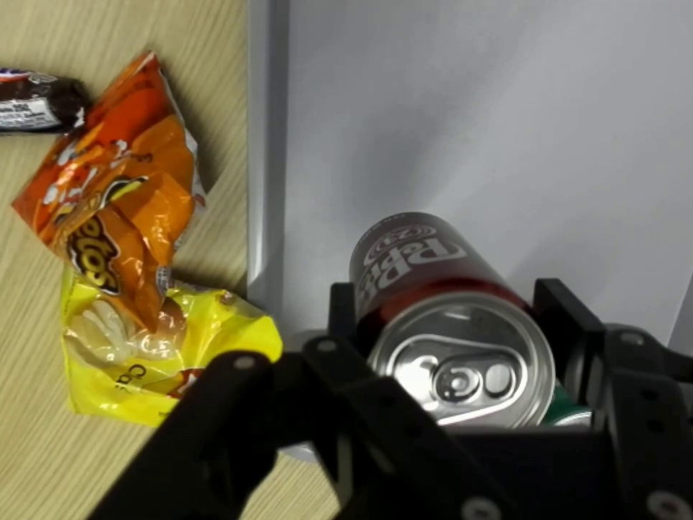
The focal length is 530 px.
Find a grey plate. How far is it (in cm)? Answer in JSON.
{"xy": [571, 123], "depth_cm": 30.3}
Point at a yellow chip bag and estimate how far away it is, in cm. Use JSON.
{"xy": [134, 367], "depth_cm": 31.1}
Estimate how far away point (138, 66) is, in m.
0.273
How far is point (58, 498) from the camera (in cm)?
39.5
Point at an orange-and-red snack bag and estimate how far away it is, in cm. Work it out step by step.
Position in the image: (112, 193)
Edge pixels: (74, 269), (192, 137)
Size in pixels = √((192 - 74)² + (269 - 137)²) = 177 px
True size ≈ 8.7 cm
Distance from the camera = focal length · true size / size in pixels = 530 · 8.7 / 177 = 26.1 cm
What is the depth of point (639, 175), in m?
0.316
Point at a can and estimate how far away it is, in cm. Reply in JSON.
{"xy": [452, 338], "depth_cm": 14.2}
